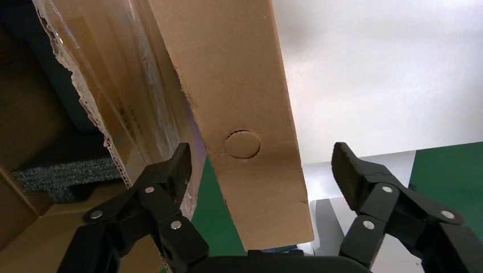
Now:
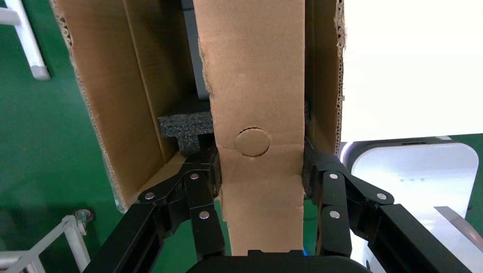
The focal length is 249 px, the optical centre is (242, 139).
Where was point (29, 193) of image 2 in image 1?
out of view
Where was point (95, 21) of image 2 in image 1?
out of view
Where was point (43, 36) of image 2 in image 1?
out of view
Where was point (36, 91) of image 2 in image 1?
out of view
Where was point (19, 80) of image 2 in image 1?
out of view
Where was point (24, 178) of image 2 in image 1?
out of view
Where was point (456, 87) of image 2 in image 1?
[349, 109]
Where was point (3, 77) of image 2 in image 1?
out of view
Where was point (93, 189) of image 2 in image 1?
hidden
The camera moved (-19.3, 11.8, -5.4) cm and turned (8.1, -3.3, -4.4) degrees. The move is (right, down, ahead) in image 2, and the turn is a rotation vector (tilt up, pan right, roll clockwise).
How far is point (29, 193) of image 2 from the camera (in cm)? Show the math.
In image 1: out of view, so can't triangulate
Depth by eye ≈ 139.0 cm
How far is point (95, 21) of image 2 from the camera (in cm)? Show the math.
In image 1: out of view, so can't triangulate
Depth by eye ≈ 30.2 cm
